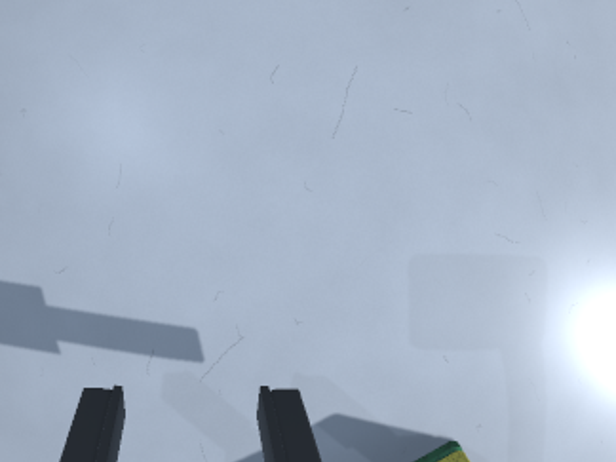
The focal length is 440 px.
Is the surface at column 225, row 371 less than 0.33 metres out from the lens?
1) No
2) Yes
2

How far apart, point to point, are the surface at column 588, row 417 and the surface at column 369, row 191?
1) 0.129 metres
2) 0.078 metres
1

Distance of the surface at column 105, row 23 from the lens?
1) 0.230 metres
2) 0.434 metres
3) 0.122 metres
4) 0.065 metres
3

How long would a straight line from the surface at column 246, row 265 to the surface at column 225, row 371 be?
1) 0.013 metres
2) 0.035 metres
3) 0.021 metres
2

